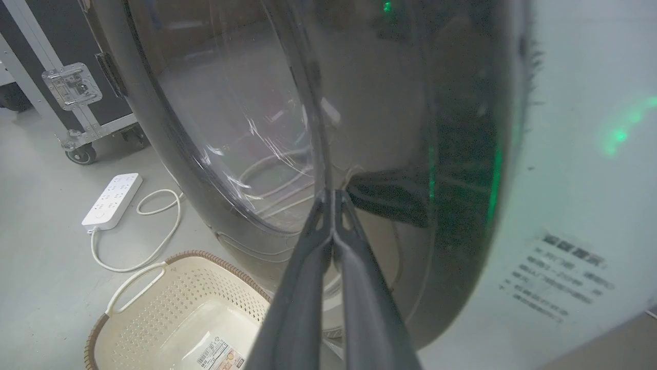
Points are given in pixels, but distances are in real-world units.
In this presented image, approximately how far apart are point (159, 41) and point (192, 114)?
9.5cm

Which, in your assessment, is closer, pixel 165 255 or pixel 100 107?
pixel 165 255

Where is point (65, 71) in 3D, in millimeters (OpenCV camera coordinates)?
(-801, -347, 723)

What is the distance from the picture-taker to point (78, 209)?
81.5 centimetres

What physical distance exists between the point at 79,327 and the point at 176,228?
0.300m

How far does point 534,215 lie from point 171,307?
627 millimetres

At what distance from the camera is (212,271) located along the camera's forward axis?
0.507 meters

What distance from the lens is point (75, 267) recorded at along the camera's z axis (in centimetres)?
64.6

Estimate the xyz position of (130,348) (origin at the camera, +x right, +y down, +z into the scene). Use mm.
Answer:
(-358, 300, 437)

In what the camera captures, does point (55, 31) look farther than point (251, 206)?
Yes

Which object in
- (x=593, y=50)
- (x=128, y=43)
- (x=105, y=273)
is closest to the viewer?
(x=593, y=50)

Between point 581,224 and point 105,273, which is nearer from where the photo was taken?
point 581,224

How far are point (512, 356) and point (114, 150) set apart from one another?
55.72 inches

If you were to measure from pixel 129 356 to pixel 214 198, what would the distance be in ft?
1.165

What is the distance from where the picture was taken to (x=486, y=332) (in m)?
0.147

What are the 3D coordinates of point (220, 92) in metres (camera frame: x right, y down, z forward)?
(-0.150, -0.129, 0.350)

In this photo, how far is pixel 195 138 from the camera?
0.362 meters

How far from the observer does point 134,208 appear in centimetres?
80.6

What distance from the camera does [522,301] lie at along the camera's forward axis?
0.387 feet

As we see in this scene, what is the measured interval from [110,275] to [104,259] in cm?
7.1

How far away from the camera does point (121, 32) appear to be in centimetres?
28.3

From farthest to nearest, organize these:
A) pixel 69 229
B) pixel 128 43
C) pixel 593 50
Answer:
pixel 69 229 > pixel 128 43 > pixel 593 50

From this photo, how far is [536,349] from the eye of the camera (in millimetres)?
127
